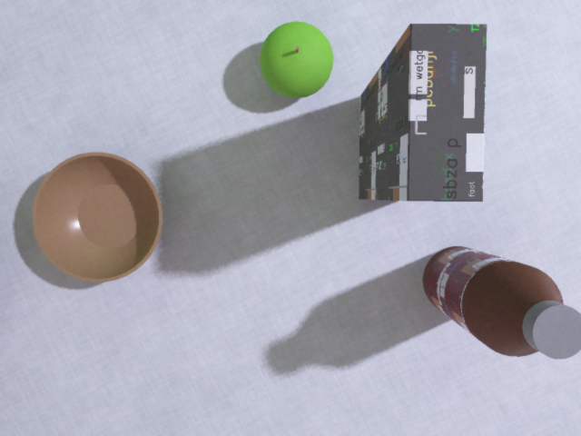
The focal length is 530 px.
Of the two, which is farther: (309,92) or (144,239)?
(144,239)

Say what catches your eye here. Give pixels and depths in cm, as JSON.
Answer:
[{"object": "bowl", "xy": [97, 217], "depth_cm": 46.9}]

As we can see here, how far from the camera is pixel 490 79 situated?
18.41 inches

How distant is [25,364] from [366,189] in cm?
33.9

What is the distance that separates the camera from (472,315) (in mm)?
347

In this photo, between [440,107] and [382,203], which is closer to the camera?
[440,107]

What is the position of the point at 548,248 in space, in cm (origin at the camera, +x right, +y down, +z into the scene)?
(22.9, 2.7, 47.4)

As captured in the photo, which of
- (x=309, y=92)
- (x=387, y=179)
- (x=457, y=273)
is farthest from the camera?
(x=309, y=92)

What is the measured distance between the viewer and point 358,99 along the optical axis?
0.469 m

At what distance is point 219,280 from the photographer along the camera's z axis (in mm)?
475

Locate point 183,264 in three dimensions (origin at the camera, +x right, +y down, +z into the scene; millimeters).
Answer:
(-95, 42, 475)

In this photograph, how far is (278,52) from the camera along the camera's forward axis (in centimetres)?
41.4

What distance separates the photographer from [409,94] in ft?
0.893

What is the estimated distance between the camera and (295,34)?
41.3 cm

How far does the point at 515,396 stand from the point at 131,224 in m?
0.375

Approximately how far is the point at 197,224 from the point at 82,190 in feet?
0.341

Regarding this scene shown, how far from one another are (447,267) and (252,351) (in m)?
0.185

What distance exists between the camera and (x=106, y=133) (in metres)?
0.470
